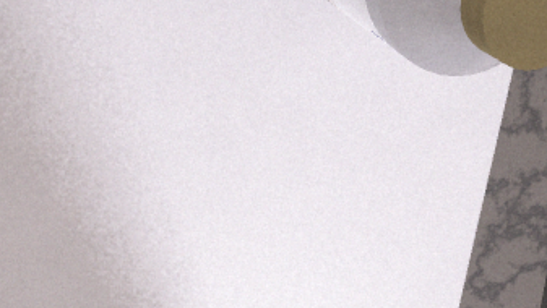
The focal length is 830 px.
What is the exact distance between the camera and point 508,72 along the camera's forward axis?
1.161ft

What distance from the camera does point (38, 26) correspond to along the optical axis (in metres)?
0.30

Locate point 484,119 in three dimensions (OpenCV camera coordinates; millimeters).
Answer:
(93, -15, 360)

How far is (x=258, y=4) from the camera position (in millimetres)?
317

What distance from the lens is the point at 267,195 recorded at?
13.75 inches

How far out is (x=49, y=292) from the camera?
34.3cm

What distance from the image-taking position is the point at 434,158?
36.1cm

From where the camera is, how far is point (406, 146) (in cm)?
35.6

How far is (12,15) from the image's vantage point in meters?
0.30

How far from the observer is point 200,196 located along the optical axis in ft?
1.12
